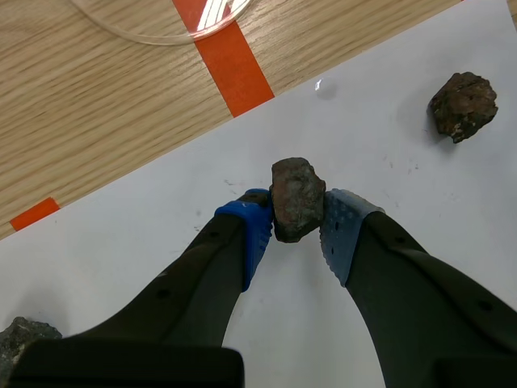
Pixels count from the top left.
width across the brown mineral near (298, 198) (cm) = 2
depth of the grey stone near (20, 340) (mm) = 120
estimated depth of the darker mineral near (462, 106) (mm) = 125
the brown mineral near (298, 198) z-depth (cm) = 12
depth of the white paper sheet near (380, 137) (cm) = 14
